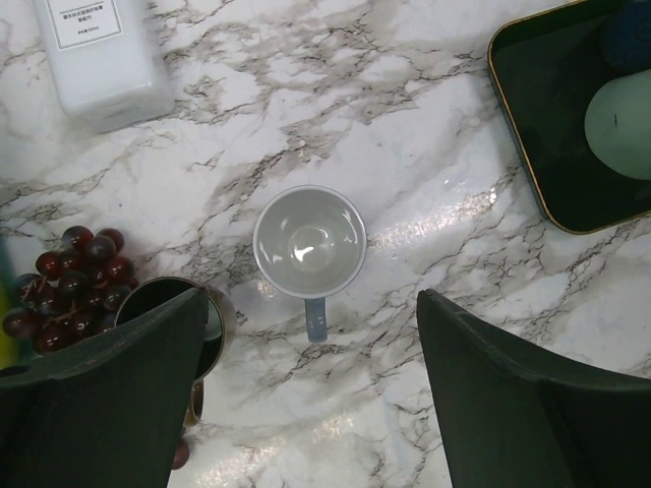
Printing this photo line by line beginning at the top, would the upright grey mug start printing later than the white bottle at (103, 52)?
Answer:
yes
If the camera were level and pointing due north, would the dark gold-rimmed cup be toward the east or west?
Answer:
west
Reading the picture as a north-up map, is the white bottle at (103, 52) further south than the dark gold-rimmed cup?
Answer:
no
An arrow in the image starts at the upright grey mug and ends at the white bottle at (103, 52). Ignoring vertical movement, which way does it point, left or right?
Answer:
left
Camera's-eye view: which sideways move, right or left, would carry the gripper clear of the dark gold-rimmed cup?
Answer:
right
